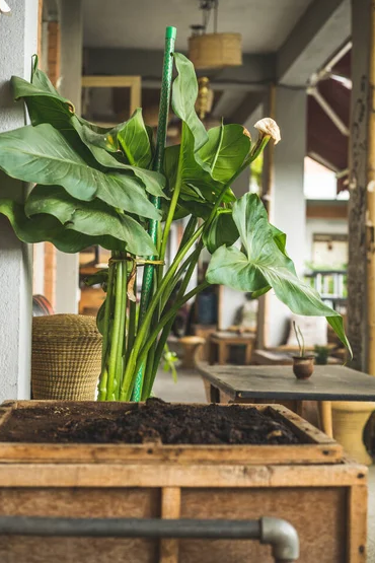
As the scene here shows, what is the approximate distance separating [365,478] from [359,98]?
4.25 m

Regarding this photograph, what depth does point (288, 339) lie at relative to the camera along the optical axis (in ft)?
27.6

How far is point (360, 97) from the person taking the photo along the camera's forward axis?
5097 millimetres

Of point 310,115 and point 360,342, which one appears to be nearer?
point 360,342

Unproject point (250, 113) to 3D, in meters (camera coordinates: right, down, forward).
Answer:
(0.86, -2.29, 10.05)

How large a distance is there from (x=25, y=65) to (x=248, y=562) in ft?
4.36

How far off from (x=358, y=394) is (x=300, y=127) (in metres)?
5.97

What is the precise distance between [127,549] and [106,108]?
33.3 ft

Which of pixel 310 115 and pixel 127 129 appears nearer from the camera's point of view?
pixel 127 129

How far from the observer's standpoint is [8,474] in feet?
4.03

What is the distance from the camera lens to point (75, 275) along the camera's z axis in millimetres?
5643

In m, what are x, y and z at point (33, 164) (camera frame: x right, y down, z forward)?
(-0.33, -0.25, 1.58)

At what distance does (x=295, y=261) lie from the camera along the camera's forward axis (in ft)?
27.8

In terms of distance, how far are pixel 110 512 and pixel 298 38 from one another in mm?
6821

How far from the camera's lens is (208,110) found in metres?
6.89

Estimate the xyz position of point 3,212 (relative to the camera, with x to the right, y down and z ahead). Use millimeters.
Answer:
(-441, -165, 1766)

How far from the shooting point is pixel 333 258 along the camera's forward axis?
51.3ft

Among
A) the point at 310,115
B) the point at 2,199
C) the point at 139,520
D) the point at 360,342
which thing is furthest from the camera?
the point at 310,115

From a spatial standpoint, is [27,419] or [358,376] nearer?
[27,419]

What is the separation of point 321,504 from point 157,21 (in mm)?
6889

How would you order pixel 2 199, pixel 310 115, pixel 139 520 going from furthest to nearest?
pixel 310 115, pixel 2 199, pixel 139 520

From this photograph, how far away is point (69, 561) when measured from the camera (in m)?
1.22

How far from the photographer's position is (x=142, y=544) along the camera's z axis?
1.24 metres
